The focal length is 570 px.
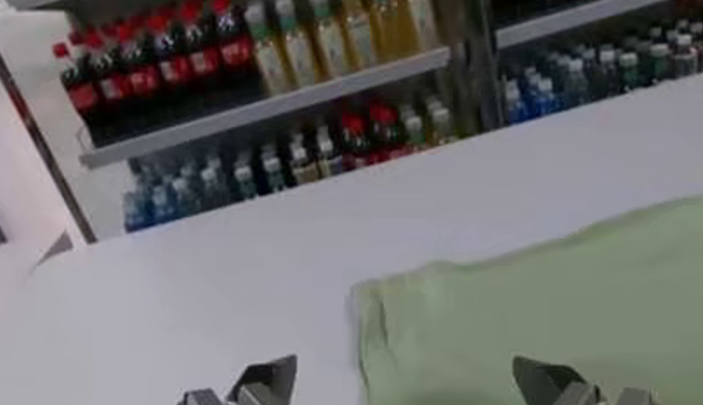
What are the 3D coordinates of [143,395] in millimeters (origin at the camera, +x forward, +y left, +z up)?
(361, 132, -122)

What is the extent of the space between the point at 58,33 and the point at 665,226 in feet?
5.58

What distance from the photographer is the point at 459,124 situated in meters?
1.42

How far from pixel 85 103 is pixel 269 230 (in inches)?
37.79

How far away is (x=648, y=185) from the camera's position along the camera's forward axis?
426 mm

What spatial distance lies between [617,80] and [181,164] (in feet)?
3.76

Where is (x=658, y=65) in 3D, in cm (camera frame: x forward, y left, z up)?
(136.3, -74.6, 33.2)

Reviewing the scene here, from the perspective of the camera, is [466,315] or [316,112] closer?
[466,315]

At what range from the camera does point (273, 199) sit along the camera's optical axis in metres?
0.58

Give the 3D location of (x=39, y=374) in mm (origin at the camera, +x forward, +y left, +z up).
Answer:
(415, 227, -125)

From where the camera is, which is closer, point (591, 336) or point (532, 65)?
point (591, 336)

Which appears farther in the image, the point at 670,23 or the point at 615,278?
the point at 670,23

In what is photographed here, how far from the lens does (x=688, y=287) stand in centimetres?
32.0

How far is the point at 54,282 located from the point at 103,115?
871 millimetres

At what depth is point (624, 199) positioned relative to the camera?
1.376 ft

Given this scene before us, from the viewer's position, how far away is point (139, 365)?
0.39 metres

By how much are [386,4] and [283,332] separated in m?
1.08

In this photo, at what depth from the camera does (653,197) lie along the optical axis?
41.0 cm

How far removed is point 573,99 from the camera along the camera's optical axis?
1.40m

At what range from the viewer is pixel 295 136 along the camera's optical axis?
152.1cm

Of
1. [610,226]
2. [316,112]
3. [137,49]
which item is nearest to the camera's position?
[610,226]

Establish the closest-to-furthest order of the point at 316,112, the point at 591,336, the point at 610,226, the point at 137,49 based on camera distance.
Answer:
the point at 591,336, the point at 610,226, the point at 137,49, the point at 316,112

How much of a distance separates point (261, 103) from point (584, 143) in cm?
91.7
